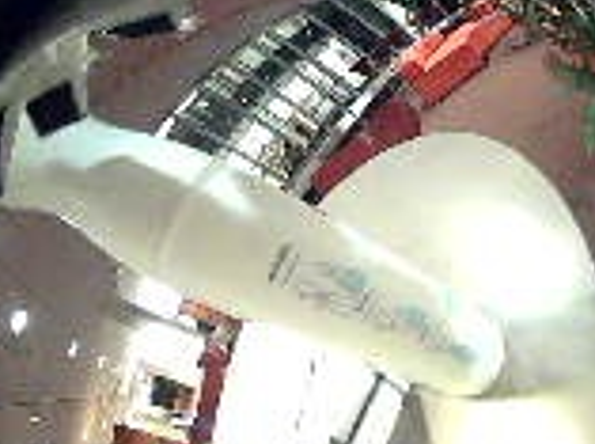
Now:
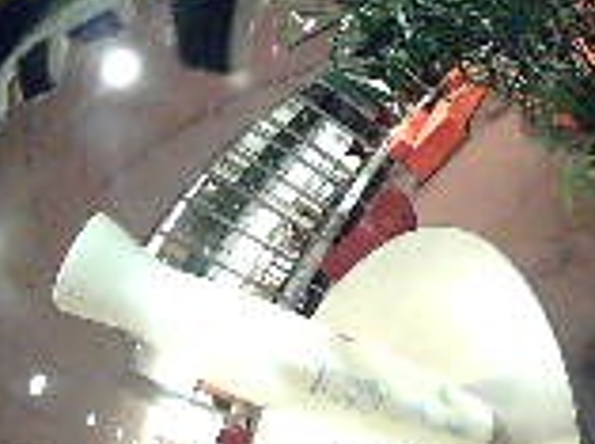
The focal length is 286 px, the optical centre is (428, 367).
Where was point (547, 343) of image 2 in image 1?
[580, 267]
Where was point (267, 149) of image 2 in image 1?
[265, 65]
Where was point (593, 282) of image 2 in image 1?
out of view
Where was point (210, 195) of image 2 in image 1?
[200, 111]
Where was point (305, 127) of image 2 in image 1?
[308, 43]
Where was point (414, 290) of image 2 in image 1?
[416, 199]
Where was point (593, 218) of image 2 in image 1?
out of view
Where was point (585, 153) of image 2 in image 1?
out of view
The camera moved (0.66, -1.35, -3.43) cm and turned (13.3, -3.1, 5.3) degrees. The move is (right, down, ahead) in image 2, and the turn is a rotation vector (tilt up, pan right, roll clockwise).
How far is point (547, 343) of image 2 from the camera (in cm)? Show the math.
Match in image 1: (580, 267)
Lens distortion: too large to triangulate
Depth by eye ≈ 17.9 cm
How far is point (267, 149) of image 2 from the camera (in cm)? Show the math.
Match in image 1: (265, 65)
Lens distortion: too large to triangulate
Depth by eye ≈ 382.0 cm
